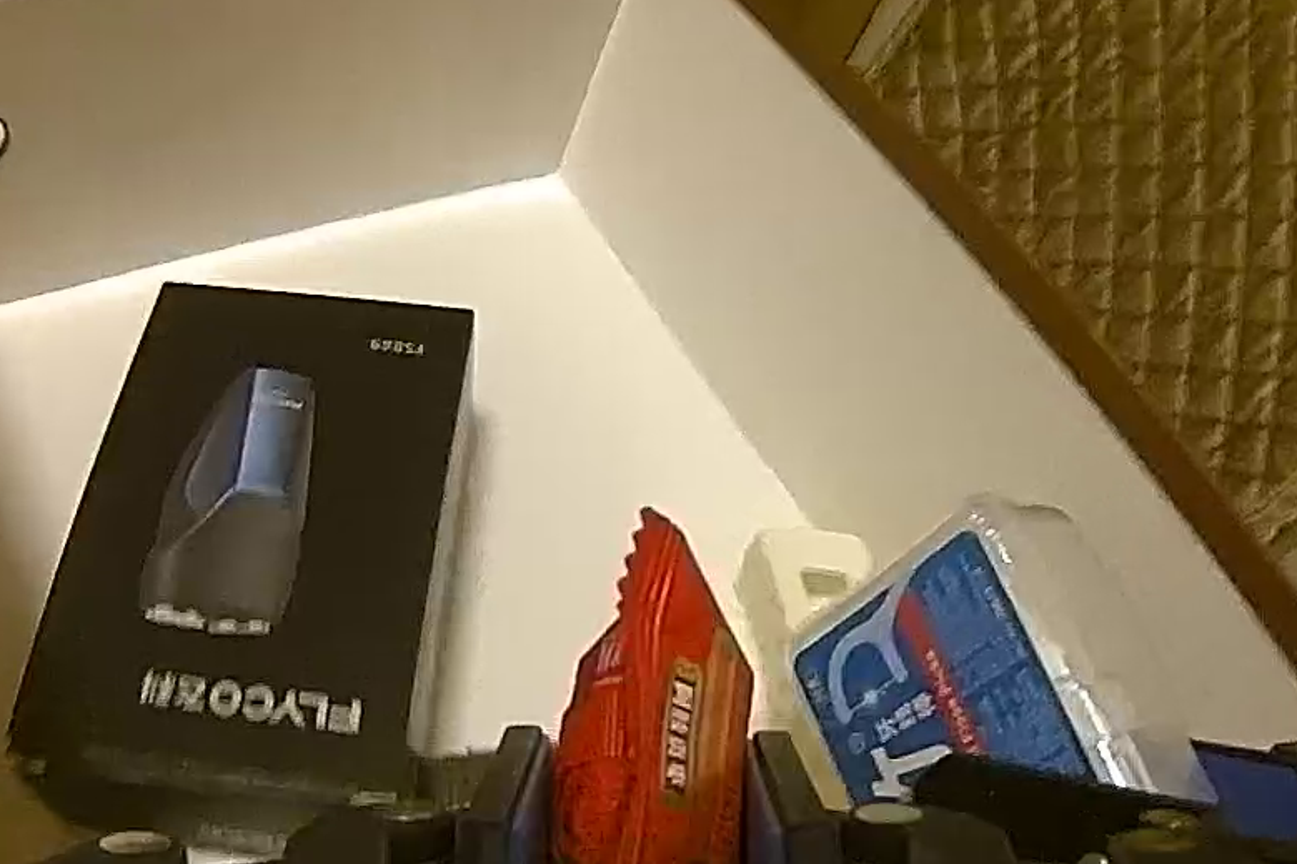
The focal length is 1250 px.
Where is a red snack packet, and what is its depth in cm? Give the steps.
Position in the image: (655, 783)
Opposite edges: (553, 762), (742, 774)
Apparent span = sqrt((742 - 553)**2 + (774 - 762)**2) = 189 px
True span ~ 2.1 cm
Distance from the camera = focal length * true span / apparent span = 1250 * 2.1 / 189 = 13.9 cm
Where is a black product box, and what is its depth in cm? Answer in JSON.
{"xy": [255, 550], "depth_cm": 23.9}
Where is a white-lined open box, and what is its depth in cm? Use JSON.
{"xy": [288, 67], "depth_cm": 30.4}
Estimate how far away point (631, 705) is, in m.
0.137
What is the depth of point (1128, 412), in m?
0.265
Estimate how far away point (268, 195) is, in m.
0.336
